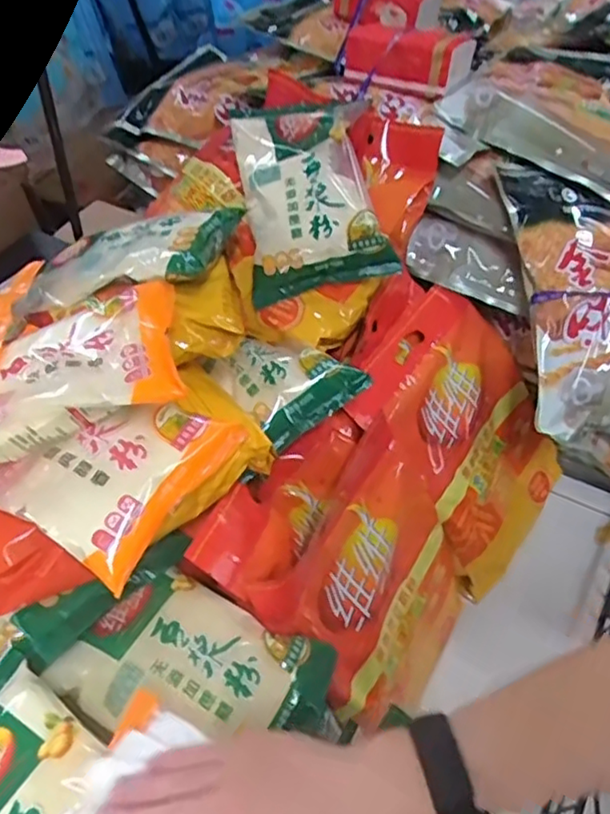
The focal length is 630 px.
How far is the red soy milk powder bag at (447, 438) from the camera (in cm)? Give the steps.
Endpoints: (392, 329), (528, 532)
Physical size ≈ 29.8 cm
Apparent size = √((528 - 392)² + (532 - 329)²) = 244 px
Distance from the camera = focal length · physical size / apparent size = 630 · 29.8 / 244 = 76.9 cm
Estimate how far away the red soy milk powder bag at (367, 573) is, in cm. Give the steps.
Endpoints: (379, 416), (367, 730)
Physical size ≈ 32.6 cm
Apparent size = √((379 - 367)² + (730 - 416)²) = 314 px
Distance from the camera = focal length · physical size / apparent size = 630 · 32.6 / 314 = 65.4 cm
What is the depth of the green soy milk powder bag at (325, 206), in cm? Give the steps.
Endpoints: (283, 107), (327, 285)
Physical size ≈ 20.1 cm
Apparent size = √((327 - 283)² + (285 - 107)²) = 183 px
Distance from the camera = focal length · physical size / apparent size = 630 · 20.1 / 183 = 69.2 cm
